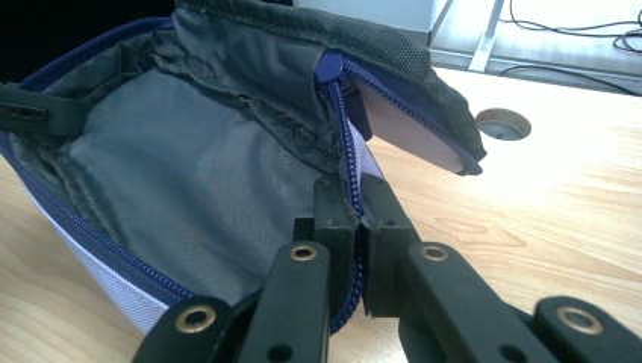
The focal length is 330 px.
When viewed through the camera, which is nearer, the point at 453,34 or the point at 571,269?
the point at 571,269

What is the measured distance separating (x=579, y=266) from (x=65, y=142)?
34.1cm

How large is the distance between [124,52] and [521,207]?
303 millimetres

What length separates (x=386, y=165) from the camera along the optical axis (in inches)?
11.56

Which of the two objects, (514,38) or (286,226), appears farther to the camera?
(514,38)

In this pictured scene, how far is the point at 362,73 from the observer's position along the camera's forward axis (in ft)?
0.384

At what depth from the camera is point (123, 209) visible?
0.173 meters

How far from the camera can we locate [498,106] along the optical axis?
33.4cm

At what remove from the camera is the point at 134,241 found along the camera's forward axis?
16.2 centimetres

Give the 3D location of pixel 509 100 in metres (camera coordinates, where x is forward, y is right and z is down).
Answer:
(0.338, 0.196, -0.083)

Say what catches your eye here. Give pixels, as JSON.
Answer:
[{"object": "zipper tape", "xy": [350, 188]}]

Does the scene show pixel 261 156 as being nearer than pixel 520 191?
Yes

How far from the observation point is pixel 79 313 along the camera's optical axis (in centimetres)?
22.5

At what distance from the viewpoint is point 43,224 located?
0.282 meters

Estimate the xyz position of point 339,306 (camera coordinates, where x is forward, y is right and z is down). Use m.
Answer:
(0.079, 0.005, 0.030)

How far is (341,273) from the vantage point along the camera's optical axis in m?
0.078

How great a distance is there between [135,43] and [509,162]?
0.301m

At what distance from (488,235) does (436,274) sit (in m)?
0.204
